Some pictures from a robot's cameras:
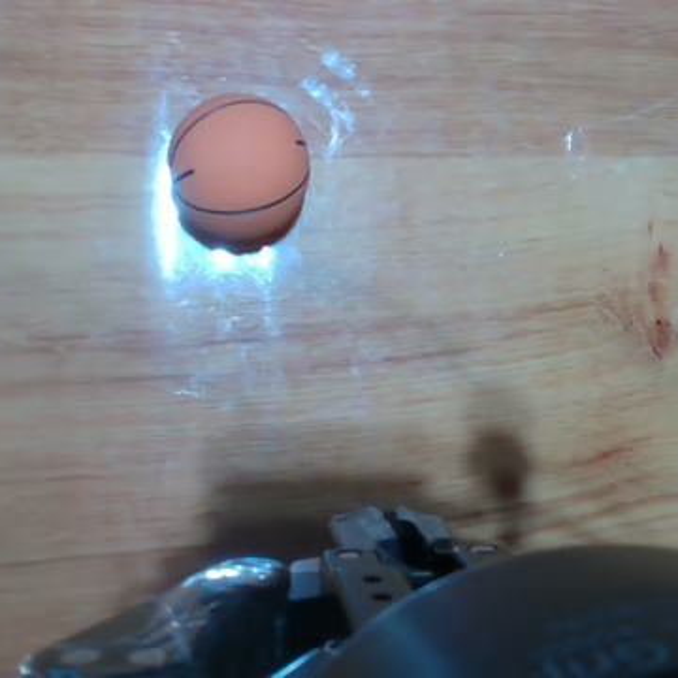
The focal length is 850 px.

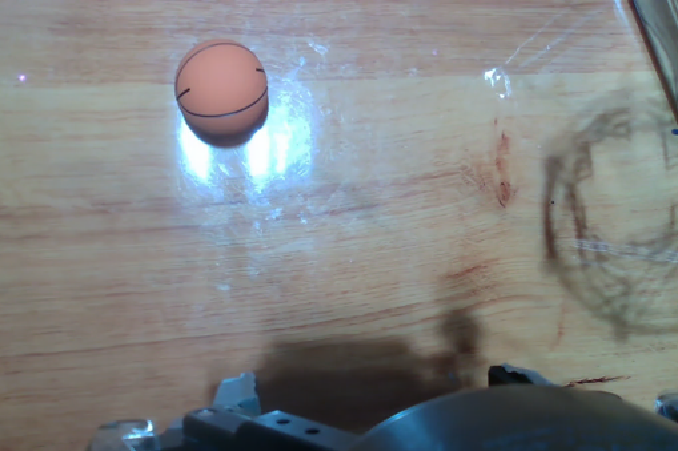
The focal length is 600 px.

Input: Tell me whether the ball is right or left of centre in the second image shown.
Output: left
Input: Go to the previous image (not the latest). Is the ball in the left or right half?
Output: left
